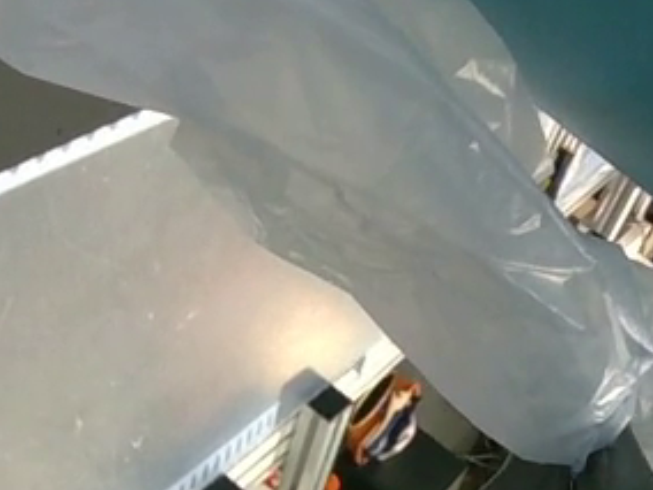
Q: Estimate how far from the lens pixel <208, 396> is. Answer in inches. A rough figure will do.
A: 26 inches.
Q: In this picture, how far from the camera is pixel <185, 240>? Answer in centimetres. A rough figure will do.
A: 52 centimetres.
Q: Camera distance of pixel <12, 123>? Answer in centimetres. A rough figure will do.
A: 38 centimetres.
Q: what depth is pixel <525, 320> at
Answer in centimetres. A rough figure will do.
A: 12 centimetres.
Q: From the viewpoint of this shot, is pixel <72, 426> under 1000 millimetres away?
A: Yep.
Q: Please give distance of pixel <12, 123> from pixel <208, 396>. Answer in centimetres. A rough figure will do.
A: 31 centimetres.
